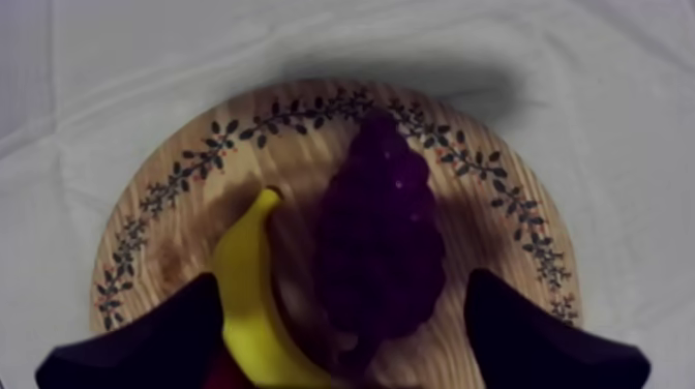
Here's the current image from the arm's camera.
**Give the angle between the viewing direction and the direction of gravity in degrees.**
3°

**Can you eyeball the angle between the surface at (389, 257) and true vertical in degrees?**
82°

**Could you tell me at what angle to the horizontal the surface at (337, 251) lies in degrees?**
39°

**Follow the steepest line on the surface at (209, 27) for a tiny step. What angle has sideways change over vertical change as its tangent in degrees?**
90°

